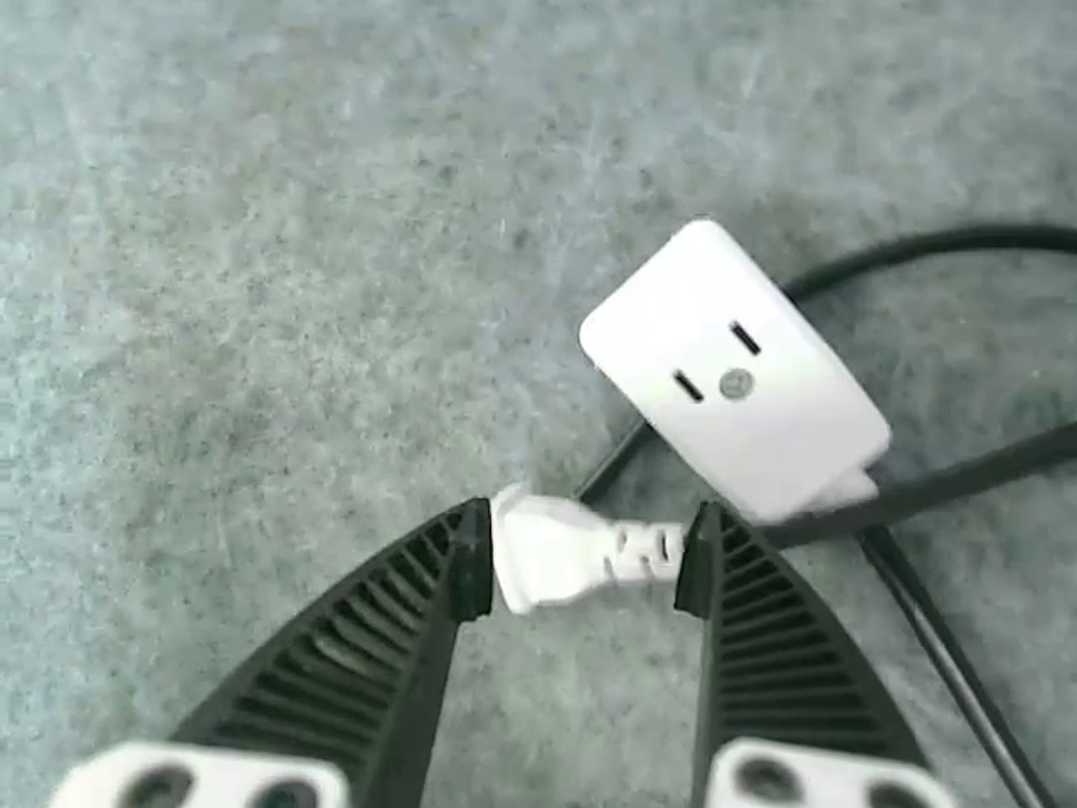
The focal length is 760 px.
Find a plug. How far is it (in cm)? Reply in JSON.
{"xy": [697, 337], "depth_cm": 12.3}
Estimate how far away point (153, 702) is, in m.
0.196
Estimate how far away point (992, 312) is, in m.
0.134
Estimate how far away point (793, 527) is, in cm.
12.7
